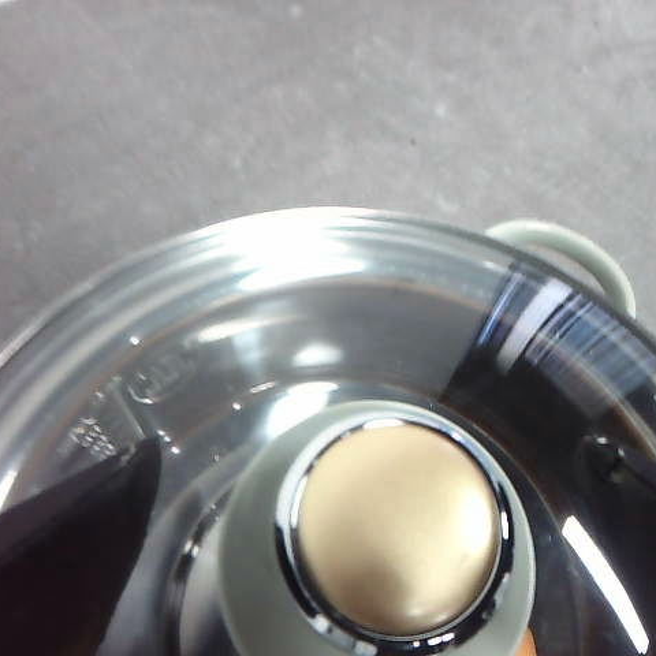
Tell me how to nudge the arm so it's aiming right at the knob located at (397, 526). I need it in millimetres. Right by 5 mm, down by 5 mm.
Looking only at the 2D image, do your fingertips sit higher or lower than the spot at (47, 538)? Higher.
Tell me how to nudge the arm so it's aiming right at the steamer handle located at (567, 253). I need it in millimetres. Right by 80 mm, up by 12 mm.
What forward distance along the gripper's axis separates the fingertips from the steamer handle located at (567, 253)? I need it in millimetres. 133 mm.
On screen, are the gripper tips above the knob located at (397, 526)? Yes.
